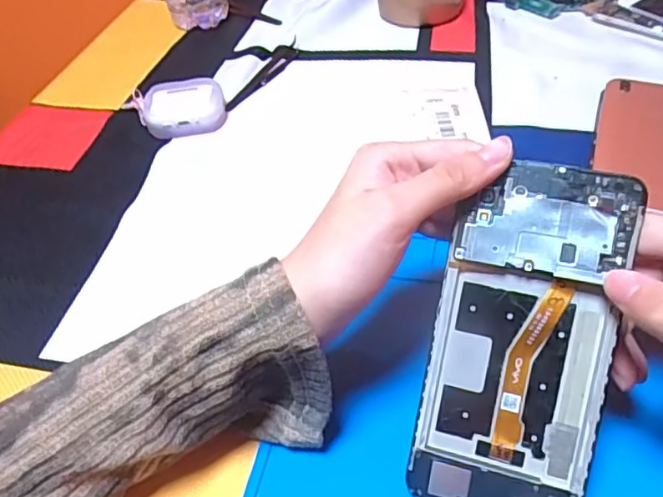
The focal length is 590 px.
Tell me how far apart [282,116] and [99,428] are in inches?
13.08

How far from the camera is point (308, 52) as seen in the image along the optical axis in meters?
0.576

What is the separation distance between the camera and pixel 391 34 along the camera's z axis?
0.600m

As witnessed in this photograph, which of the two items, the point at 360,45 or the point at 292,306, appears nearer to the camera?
the point at 292,306

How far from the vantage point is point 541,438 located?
0.804ft

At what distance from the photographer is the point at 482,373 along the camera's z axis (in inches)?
9.92

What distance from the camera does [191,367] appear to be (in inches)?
9.36

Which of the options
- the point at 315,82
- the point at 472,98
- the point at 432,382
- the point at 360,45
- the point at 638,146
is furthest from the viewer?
the point at 360,45

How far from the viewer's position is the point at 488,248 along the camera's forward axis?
9.61 inches

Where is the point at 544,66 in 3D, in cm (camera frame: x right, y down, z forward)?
(18.9, -16.2, 52.5)

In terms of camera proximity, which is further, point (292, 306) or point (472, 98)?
point (472, 98)

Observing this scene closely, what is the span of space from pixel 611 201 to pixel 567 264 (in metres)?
0.030

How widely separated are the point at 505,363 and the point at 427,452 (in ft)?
0.170

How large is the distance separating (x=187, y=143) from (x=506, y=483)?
353 millimetres

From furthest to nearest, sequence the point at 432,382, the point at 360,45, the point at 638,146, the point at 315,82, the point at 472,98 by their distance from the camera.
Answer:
the point at 360,45 → the point at 315,82 → the point at 472,98 → the point at 638,146 → the point at 432,382

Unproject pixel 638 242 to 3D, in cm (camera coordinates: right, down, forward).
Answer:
(12.1, -0.2, 23.4)

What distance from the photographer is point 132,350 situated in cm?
23.9

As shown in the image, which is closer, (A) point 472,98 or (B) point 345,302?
(B) point 345,302

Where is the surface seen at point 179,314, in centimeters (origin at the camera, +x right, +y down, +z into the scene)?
(-6.2, 2.7, 24.1)

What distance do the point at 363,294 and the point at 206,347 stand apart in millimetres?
66

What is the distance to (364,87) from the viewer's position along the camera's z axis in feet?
1.690

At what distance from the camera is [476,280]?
25.2 centimetres

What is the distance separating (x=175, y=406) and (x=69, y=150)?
1.052ft
